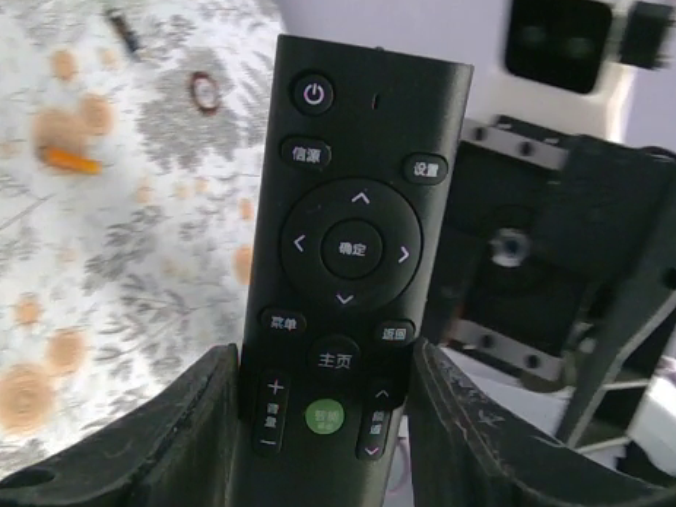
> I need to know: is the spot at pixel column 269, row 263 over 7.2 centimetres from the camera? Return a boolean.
True
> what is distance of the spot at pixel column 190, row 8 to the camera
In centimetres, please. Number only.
57.7
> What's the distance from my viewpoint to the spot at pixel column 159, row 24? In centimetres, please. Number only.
53.6
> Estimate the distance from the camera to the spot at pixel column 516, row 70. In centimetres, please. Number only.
26.3
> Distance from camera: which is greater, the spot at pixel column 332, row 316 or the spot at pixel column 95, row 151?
spot at pixel column 95, row 151
